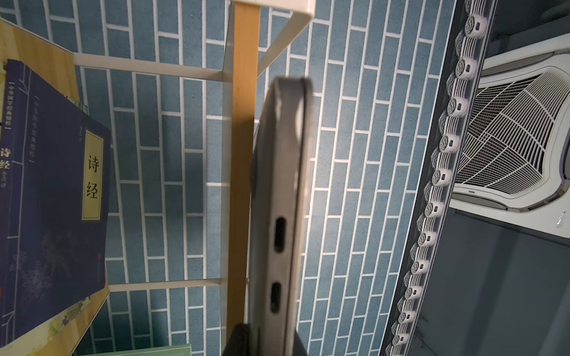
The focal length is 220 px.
(1) Depth comparison between the spot at (86, 291) and the spot at (159, 293): which is farther?
A: the spot at (86, 291)
B: the spot at (159, 293)
Solution: B
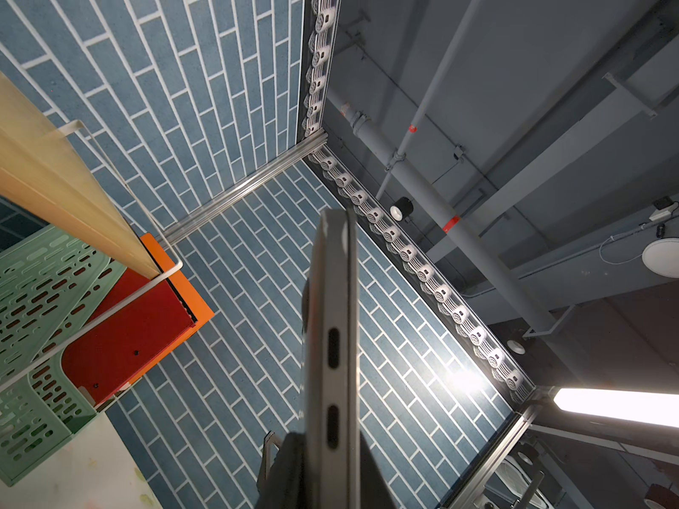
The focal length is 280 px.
(2) Depth comparison between the spot at (184, 149) and the spot at (626, 188): which is farther?
A: the spot at (626, 188)
B: the spot at (184, 149)
Solution: A
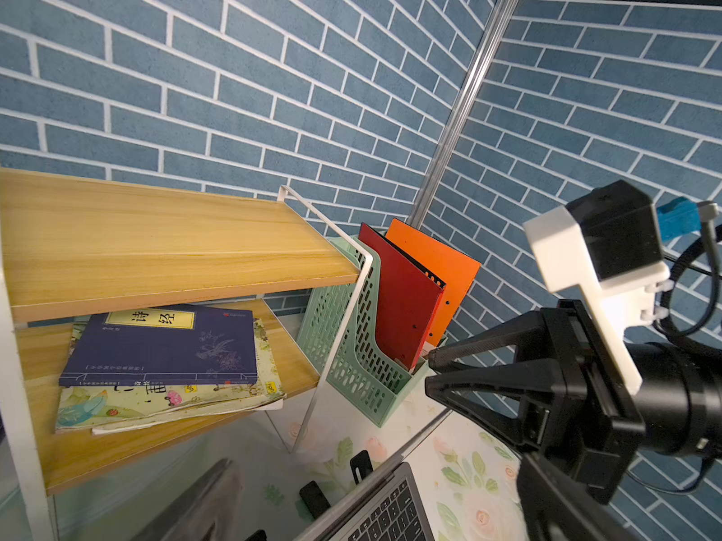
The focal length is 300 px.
(3) Depth comparison between the spot at (619, 215) and the spot at (514, 47): which is farther?
A: the spot at (514, 47)
B: the spot at (619, 215)
Solution: A
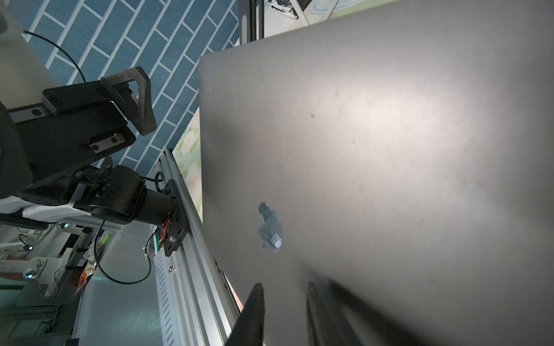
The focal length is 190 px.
(4) Depth comparison between the spot at (232, 34) and the spot at (357, 274): which is farther?
A: the spot at (357, 274)
B: the spot at (232, 34)
Solution: B
